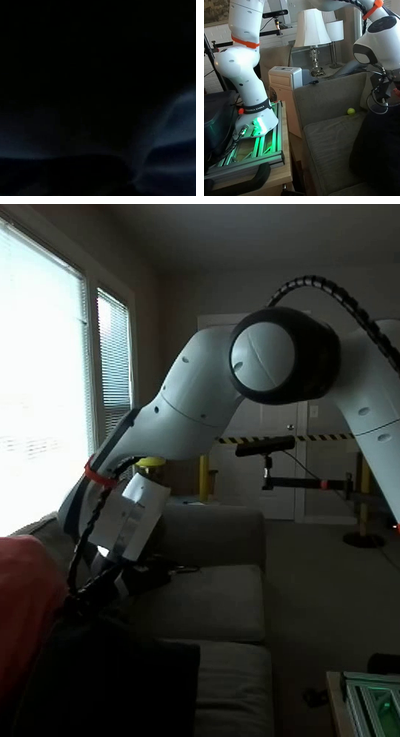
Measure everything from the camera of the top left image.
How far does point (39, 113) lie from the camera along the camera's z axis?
15.2 cm

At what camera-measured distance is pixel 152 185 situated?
18.0cm

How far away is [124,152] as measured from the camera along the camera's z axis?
15.8 centimetres

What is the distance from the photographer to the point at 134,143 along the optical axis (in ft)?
0.521

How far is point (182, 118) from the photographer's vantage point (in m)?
0.171

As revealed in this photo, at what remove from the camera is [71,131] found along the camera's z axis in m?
0.155

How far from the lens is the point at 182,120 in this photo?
6.75 inches

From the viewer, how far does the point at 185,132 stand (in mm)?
176

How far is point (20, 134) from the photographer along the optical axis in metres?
0.152
